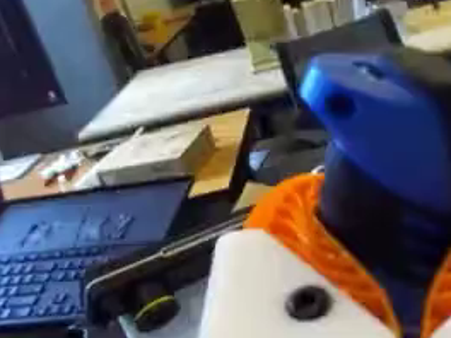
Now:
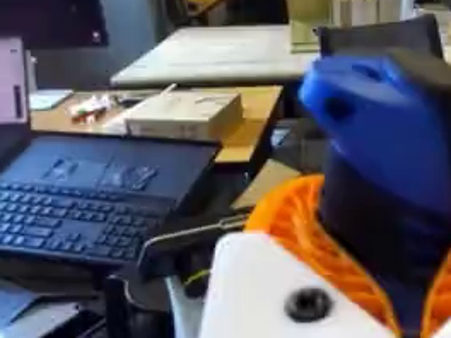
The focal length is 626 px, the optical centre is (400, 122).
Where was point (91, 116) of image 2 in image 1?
[62, 176]
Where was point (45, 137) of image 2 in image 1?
[16, 206]
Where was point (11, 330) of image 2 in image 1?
out of view
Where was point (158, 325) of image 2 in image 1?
out of view
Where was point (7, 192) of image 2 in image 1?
out of view
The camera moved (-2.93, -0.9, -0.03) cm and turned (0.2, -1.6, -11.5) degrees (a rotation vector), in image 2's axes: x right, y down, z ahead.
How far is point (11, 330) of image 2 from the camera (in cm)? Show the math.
Same point in image 1: out of view, so can't triangulate
Estimated depth ≈ 39.7 cm
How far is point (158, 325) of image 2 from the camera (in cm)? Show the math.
Same point in image 1: out of view, so can't triangulate
Estimated depth ≈ 30.2 cm
